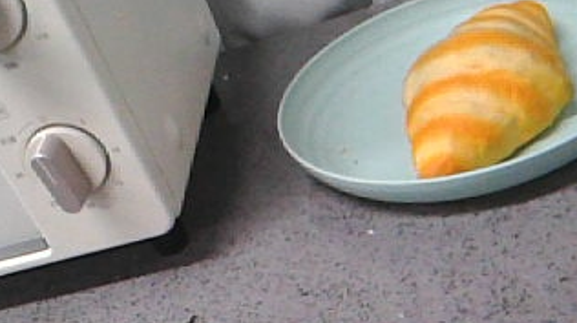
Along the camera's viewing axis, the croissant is 426 mm out.
